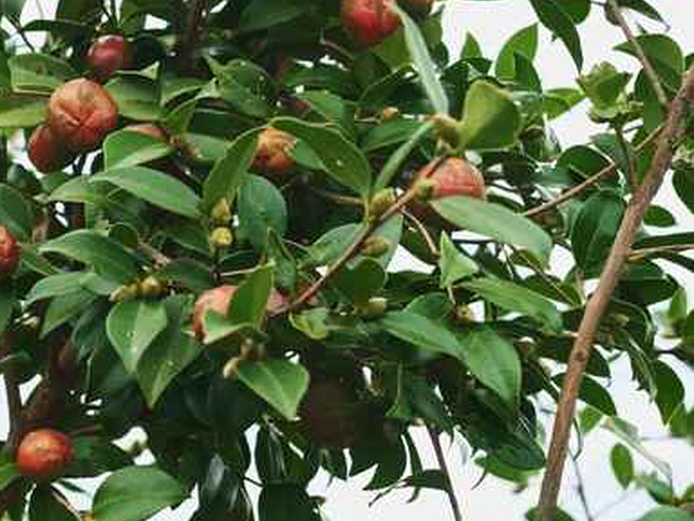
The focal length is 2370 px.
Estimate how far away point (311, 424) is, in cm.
165.0
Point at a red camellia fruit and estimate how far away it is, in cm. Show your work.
Location: (223, 306)
Endpoints: (194, 312), (282, 295)
Span in the image = sqrt((282 - 194)^2 + (312 - 295)^2) = 90 px
Actual span: about 5.6 cm
Distance = focal length * actual span / span in the image = 2370 * 5.6 / 90 = 147.5 cm
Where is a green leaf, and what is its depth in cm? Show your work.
Location: (496, 223)
Endpoints: (436, 199), (550, 246)
Span in the image = sqrt((550 - 436)^2 + (246 - 199)^2) = 123 px
Actual span: about 7.2 cm
Distance = focal length * actual span / span in the image = 2370 * 7.2 / 123 = 138.7 cm
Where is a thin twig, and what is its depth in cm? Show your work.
Location: (347, 254)
Endpoints: (273, 315), (414, 189)
Span in the image = sqrt((414 - 273)^2 + (315 - 189)^2) = 189 px
Actual span: about 11.2 cm
Distance = focal length * actual span / span in the image = 2370 * 11.2 / 189 = 140.4 cm
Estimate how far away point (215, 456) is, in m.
1.731
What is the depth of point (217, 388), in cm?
158.2
